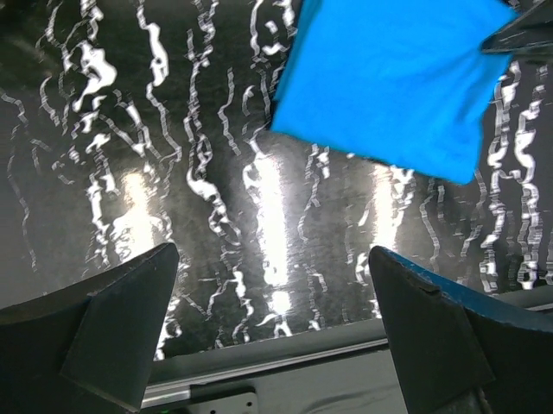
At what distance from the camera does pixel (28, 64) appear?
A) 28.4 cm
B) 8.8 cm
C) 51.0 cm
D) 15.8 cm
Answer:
A
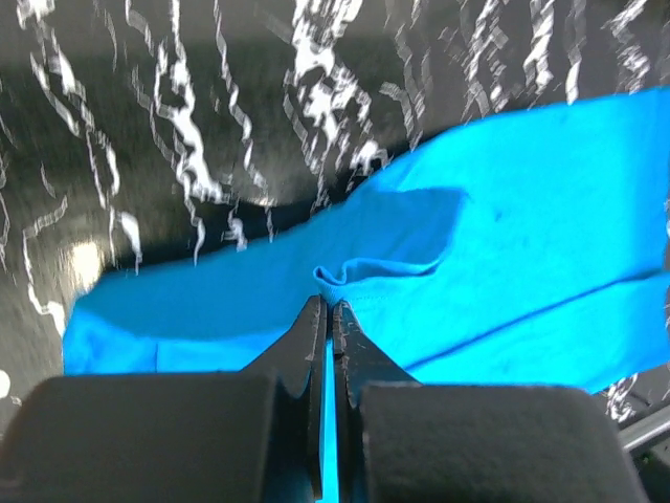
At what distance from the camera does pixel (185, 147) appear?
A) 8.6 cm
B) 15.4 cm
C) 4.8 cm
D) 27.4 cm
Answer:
D
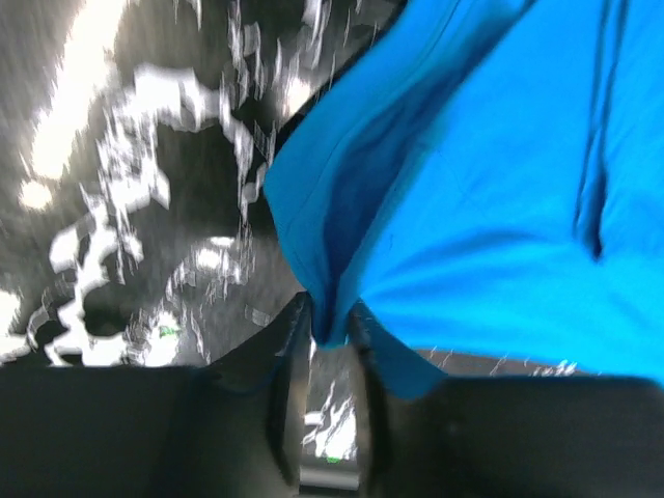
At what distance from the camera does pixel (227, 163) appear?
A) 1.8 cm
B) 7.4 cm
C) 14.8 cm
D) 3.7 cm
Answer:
C
